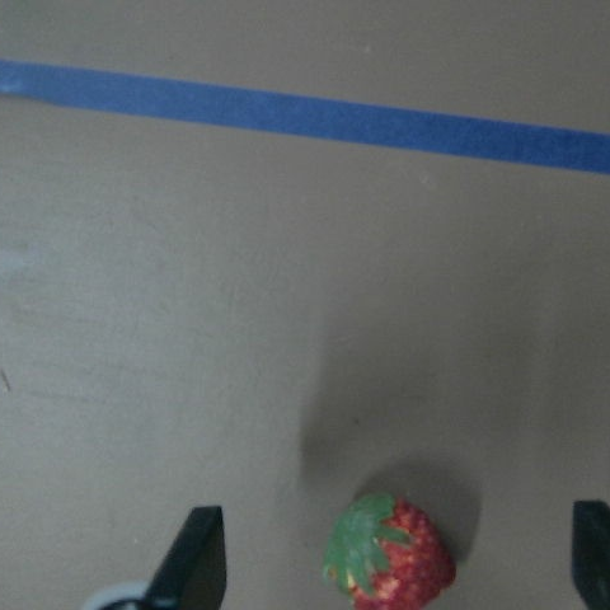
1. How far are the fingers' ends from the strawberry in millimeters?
~14 millimetres
